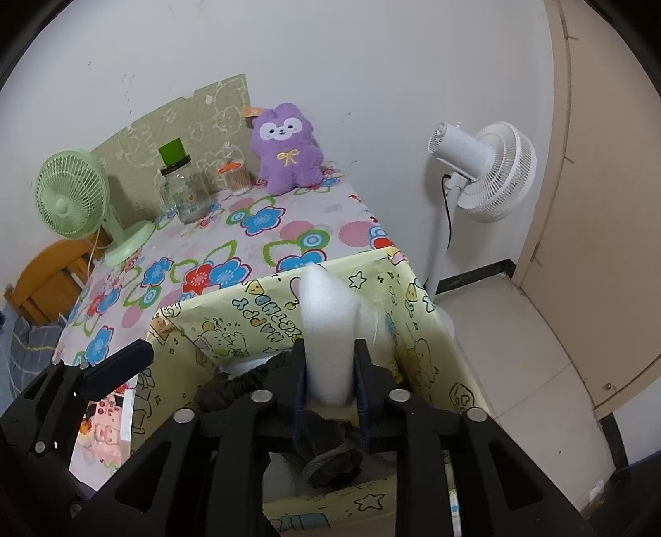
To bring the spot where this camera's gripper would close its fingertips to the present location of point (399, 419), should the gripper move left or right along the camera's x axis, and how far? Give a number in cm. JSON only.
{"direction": "right", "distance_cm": 2.2}

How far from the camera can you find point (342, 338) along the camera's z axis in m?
0.107

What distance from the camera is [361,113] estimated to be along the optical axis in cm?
53.6

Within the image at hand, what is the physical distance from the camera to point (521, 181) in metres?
0.401

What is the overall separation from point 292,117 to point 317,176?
6.03 inches

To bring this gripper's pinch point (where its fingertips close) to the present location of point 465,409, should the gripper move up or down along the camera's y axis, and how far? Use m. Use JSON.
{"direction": "down", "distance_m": 0.024}

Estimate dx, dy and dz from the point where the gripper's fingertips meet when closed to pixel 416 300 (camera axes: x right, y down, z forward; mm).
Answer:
(51, -26, 15)

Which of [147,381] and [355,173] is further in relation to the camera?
[355,173]

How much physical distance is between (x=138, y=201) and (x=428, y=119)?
2.767 ft

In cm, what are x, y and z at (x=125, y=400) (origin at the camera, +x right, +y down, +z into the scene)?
(-22.6, 13.1, 19.3)

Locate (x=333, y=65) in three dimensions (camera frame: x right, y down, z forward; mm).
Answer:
(12, -511, 437)

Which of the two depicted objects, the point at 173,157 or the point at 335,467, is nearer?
the point at 335,467

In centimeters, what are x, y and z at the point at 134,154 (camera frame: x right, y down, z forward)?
(-50.1, -33.3, 45.2)

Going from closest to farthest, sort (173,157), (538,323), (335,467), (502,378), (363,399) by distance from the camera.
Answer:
(363,399) → (335,467) → (173,157) → (502,378) → (538,323)

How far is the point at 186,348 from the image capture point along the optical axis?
0.598 feet

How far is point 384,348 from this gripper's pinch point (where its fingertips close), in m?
0.064

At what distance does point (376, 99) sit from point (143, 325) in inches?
27.17

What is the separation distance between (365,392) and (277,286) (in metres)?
0.110

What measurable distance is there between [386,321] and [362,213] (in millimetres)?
244

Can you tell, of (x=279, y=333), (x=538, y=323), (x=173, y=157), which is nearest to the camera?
(x=279, y=333)

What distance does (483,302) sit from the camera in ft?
3.500

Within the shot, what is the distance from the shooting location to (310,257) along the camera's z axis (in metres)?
0.337

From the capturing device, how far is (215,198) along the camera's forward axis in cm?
56.0

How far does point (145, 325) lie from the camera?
298mm

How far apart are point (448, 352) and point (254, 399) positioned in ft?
0.311

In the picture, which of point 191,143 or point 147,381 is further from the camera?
point 191,143

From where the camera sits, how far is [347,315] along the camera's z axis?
118 millimetres
